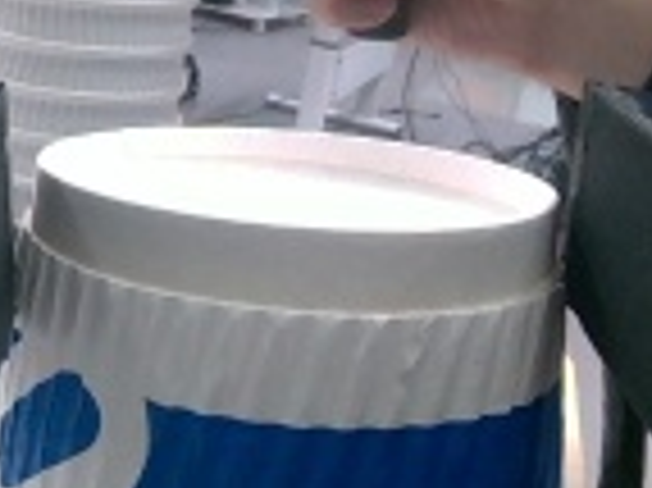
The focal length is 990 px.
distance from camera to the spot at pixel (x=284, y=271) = 3.1 inches
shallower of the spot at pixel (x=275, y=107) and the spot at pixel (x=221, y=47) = The spot at pixel (x=275, y=107)
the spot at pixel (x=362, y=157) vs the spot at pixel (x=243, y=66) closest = The spot at pixel (x=362, y=157)
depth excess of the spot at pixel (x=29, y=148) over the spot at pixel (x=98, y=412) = 8.5 inches
